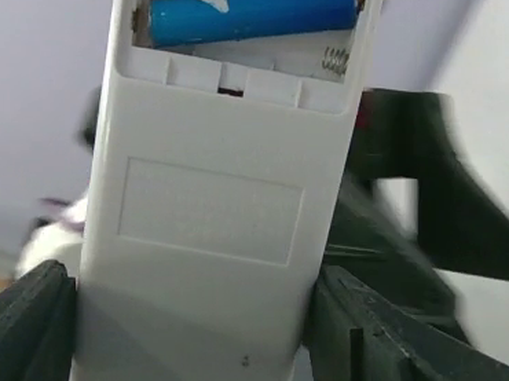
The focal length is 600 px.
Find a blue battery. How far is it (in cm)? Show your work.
Pixel: (315, 6)
Edges: (149, 23), (358, 2)
Span in the image = sqrt((358 - 149)^2 + (23 - 2)^2) = 210 px
Physical span: about 4.2 cm
Depth = focal length * physical span / span in the image = 600 * 4.2 / 210 = 12.0 cm
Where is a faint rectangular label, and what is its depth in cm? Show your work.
Pixel: (197, 209)
Edges: (123, 196), (294, 226)
Span in the image = sqrt((294 - 123)^2 + (226 - 196)^2) = 174 px
Physical span: about 3.7 cm
Depth = focal length * physical span / span in the image = 600 * 3.7 / 174 = 12.8 cm
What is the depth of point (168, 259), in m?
0.131
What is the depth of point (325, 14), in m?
0.120
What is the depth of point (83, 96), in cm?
74.6
